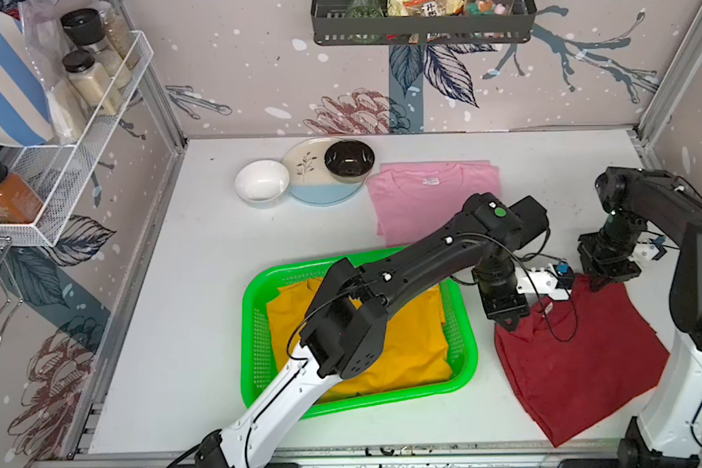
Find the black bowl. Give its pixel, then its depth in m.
(349, 160), 1.146 m
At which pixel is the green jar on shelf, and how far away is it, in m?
(365, 2), 0.920 m
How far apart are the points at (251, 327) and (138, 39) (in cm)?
55.6
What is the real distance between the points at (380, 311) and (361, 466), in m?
0.389
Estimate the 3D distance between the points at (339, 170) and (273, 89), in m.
0.263
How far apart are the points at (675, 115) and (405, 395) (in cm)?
92.4
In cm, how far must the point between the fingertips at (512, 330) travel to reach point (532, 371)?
8.2
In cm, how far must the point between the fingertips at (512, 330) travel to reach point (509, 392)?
10.8
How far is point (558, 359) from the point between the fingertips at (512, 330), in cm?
11.5
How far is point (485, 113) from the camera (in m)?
1.259
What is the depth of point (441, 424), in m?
0.814
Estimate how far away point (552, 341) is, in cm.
89.6
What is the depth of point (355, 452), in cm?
80.2
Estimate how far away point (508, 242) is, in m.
0.661
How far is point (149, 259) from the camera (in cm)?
101.8
